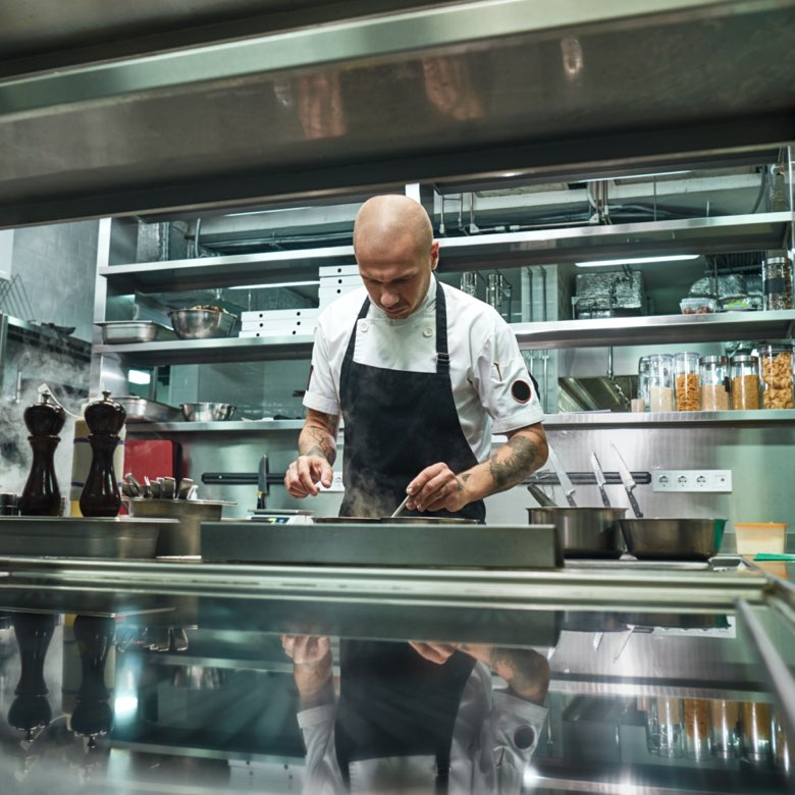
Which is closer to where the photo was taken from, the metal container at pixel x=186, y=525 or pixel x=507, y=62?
pixel x=507, y=62
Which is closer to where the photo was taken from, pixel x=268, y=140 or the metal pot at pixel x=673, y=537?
pixel x=268, y=140
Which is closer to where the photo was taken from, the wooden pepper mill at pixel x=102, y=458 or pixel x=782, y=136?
pixel x=782, y=136
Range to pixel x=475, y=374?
about 4.11 m
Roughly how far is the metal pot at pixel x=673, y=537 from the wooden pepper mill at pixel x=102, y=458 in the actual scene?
about 1.43 m
